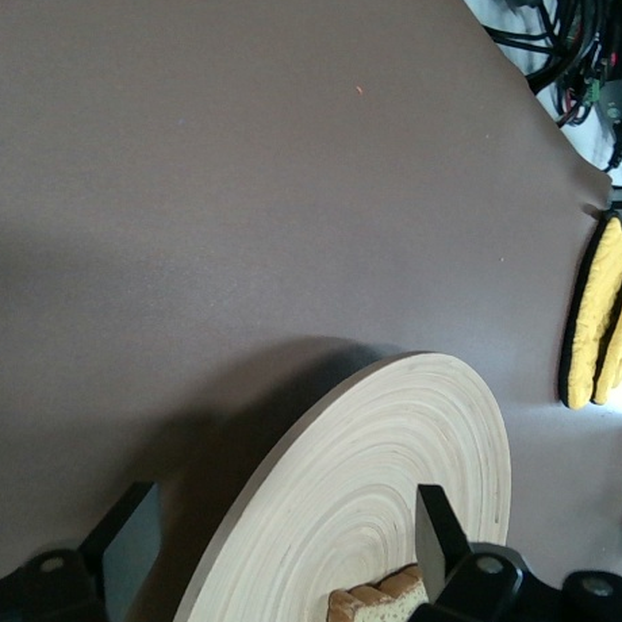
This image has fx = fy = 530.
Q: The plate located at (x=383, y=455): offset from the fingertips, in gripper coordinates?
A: 1.9 in right / 1.1 in down / 5.8 in forward
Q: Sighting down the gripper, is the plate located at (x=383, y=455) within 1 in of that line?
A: No
